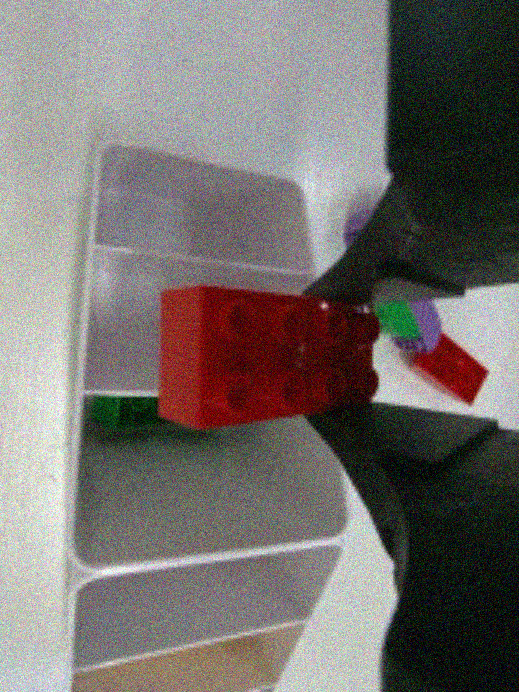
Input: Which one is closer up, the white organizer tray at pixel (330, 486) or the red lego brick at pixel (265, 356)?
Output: red lego brick
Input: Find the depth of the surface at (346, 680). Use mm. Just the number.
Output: 332
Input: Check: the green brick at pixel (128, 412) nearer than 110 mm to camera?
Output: No
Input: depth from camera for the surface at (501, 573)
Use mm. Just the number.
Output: 46
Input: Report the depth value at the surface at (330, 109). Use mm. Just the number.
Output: 285
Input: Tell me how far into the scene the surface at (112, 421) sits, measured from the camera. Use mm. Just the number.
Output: 214
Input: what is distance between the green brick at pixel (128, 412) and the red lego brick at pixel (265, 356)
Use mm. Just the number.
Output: 139
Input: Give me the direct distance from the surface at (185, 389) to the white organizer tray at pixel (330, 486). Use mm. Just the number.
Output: 90
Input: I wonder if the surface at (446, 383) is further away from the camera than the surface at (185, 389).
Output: Yes
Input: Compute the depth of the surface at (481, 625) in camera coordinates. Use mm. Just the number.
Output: 38
